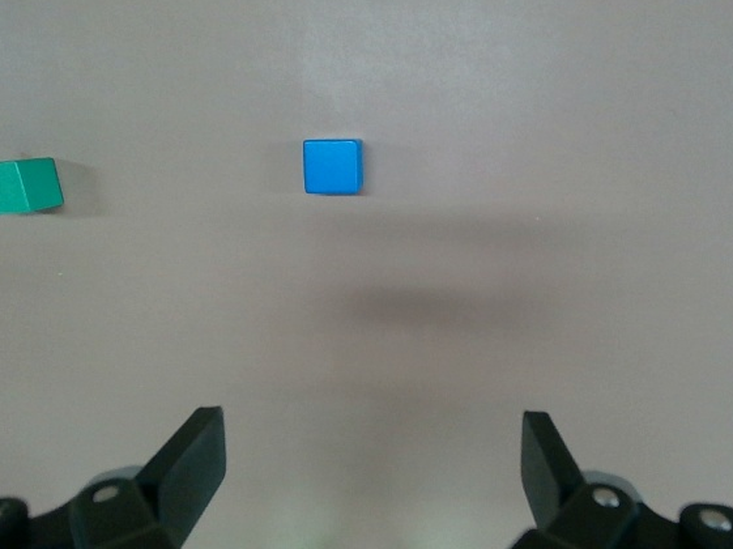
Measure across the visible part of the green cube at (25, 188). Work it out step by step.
True size ≈ 5.2 cm
Edges: (24, 160), (27, 214)
Size in pixels = √((27 - 24)² + (214 - 160)²) = 54 px
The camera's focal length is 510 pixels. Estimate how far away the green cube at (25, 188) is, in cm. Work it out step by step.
Distance = focal length · true size / size in pixels = 510 · 5.2 / 54 = 49.1 cm
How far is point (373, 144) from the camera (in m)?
0.509
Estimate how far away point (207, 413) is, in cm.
14.6
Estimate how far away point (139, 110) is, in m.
0.507
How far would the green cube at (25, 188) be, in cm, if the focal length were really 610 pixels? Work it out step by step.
Distance = focal length · true size / size in pixels = 610 · 5.2 / 54 = 58.7 cm
